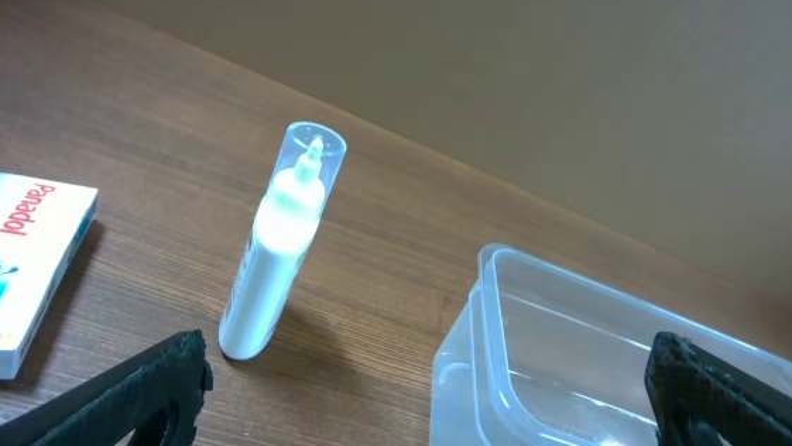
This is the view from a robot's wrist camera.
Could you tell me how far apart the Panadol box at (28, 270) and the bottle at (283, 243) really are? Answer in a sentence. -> A straight line from the Panadol box at (28, 270) to the bottle at (283, 243) would be 127 mm long.
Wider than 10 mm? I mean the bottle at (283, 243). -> yes
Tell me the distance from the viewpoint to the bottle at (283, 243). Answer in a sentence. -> The picture puts the bottle at (283, 243) at a depth of 216 mm.
